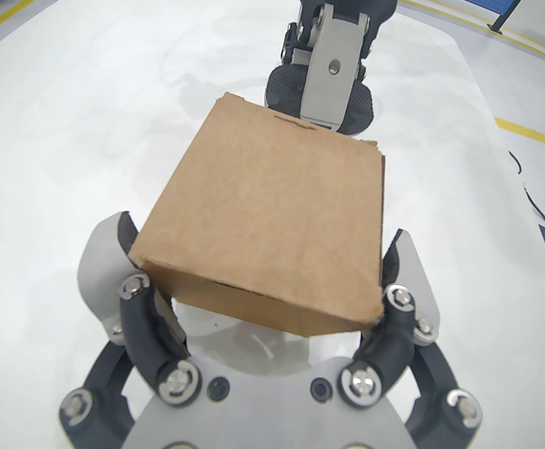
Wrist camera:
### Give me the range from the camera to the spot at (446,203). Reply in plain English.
Maybe 216 millimetres.

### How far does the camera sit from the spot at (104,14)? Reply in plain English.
Its depth is about 258 millimetres.

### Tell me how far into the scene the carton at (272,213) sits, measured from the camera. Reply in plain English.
Maybe 85 millimetres.

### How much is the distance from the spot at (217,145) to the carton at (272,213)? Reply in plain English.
Around 37 millimetres, point to point.

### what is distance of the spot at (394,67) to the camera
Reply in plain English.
The camera is 316 millimetres from the spot at (394,67).

